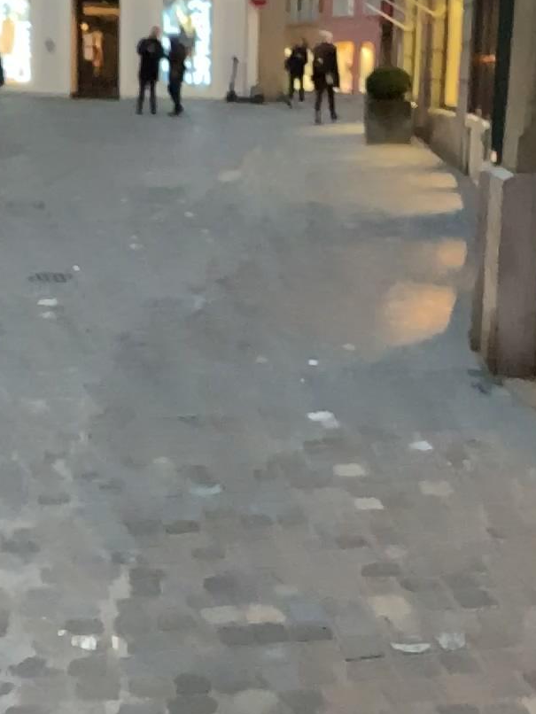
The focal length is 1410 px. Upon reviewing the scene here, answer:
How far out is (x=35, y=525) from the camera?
11.9ft

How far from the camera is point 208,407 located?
462 cm

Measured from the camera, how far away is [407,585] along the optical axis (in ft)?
10.8

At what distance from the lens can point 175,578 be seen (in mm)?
3306

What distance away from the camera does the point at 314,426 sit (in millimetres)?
4433
